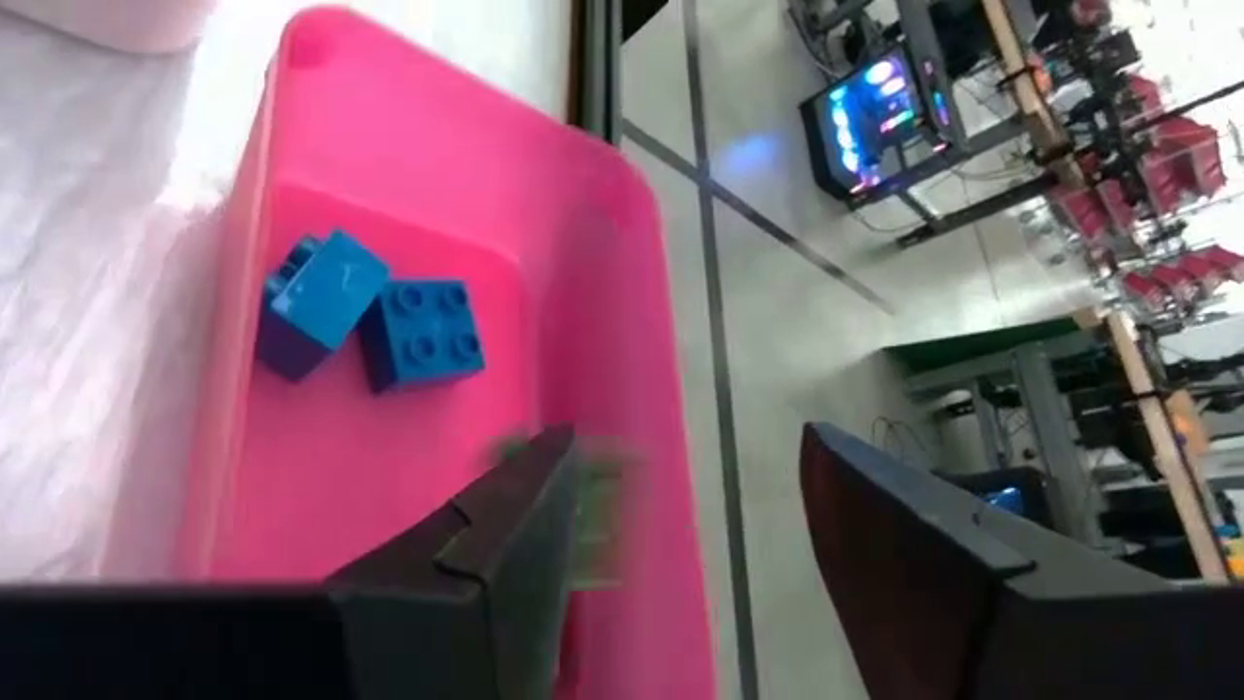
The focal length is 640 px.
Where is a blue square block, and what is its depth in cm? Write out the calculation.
Pixel: (416, 329)
Endpoints: (363, 341), (474, 320)
Apparent size = sqrt((474 - 363)^2 + (341 - 320)^2) = 113 px
Real size ≈ 3.6 cm
Depth = focal length * real size / apparent size = 640 * 3.6 / 113 = 20.4 cm
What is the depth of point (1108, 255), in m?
3.510
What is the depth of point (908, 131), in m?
2.677
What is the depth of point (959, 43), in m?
3.040
